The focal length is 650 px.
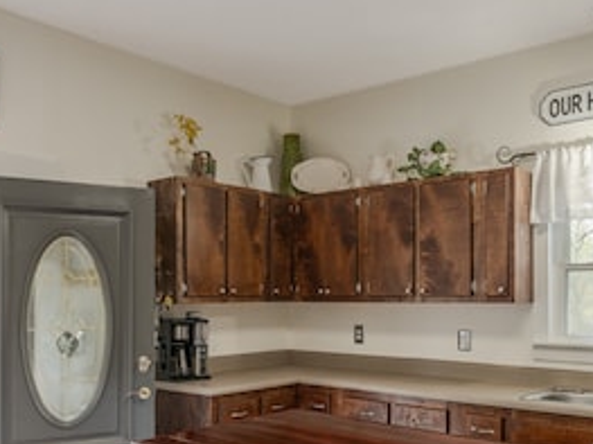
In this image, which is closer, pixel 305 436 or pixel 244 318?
pixel 305 436

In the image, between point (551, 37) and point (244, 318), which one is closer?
point (551, 37)

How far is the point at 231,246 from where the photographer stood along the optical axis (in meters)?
4.50

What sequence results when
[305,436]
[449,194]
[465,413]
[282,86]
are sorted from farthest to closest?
1. [282,86]
2. [449,194]
3. [465,413]
4. [305,436]

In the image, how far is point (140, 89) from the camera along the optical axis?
14.2ft

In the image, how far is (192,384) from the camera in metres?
4.07

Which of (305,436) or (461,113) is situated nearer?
(305,436)

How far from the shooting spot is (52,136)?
3.80m

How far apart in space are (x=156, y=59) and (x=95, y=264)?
1.51 metres

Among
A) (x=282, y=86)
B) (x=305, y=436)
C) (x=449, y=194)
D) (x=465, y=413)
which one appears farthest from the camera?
(x=282, y=86)

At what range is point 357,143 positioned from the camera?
16.7 feet

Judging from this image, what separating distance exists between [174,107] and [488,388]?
2.75 meters

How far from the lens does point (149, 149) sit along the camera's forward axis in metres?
4.37

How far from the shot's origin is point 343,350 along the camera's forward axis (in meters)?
4.95

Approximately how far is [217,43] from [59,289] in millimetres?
1783

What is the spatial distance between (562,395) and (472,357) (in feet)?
2.36

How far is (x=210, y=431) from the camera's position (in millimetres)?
2530

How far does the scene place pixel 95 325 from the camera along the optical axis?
366 cm

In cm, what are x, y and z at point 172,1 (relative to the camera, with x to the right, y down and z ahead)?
(-66, -114, 357)

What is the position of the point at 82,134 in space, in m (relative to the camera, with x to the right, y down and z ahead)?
(-1.30, -0.51, 3.96)

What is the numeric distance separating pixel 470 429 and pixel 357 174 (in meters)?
2.21

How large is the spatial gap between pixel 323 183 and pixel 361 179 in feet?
0.95

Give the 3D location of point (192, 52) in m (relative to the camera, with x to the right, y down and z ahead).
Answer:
(-0.68, -1.06, 4.32)
